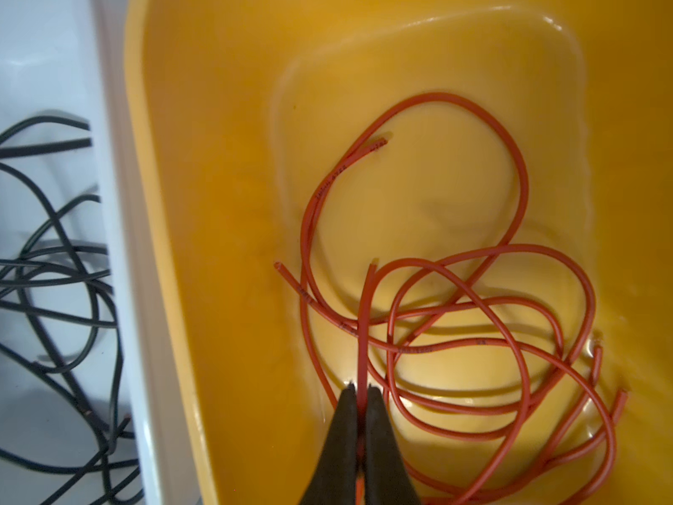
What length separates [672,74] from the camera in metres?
0.075

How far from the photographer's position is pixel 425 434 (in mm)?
142

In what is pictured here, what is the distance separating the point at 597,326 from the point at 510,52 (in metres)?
0.116

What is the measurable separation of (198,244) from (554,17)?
0.501ft

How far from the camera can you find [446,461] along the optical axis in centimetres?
14.2

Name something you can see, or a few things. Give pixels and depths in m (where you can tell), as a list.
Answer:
- thin red cable (363, 328)
- orange-yellow plastic tub (211, 219): 0.099 m

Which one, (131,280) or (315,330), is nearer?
(131,280)

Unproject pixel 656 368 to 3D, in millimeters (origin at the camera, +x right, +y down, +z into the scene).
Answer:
(115, 39, 94)

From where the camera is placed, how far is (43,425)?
19.5 cm

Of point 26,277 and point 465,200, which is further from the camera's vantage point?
point 26,277

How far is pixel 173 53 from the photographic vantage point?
0.279 ft

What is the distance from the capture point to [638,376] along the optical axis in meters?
0.102

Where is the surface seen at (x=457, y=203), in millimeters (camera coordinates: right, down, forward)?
(56, -21, 124)

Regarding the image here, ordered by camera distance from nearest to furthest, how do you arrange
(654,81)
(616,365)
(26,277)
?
(654,81), (616,365), (26,277)

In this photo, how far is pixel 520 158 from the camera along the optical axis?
0.374 ft

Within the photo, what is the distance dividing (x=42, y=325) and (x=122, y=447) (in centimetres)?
8.2

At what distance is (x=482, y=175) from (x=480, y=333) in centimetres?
6.9

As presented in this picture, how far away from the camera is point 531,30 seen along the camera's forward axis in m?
0.105
